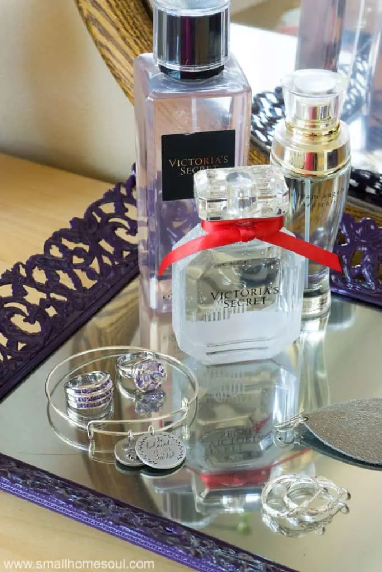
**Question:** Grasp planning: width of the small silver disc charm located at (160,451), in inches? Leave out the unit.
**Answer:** 0.9

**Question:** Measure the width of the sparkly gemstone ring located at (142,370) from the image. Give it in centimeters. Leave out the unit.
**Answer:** 1.8

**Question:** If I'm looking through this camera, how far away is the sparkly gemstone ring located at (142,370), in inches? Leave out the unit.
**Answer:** 23.9

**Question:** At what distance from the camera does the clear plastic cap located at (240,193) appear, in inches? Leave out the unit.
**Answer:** 22.3

